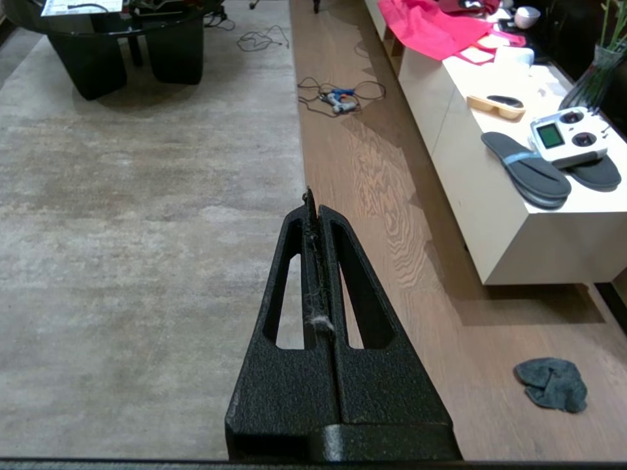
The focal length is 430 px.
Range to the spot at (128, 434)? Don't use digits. ninety-eight centimetres
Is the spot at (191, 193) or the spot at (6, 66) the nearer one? the spot at (191, 193)
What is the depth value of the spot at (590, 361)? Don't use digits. one hundred twenty-one centimetres
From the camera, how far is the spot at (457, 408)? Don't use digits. one hundred nine centimetres
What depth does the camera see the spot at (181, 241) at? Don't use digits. one hundred thirty-seven centimetres
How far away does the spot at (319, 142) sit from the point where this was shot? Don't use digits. one hundred seventy-seven centimetres
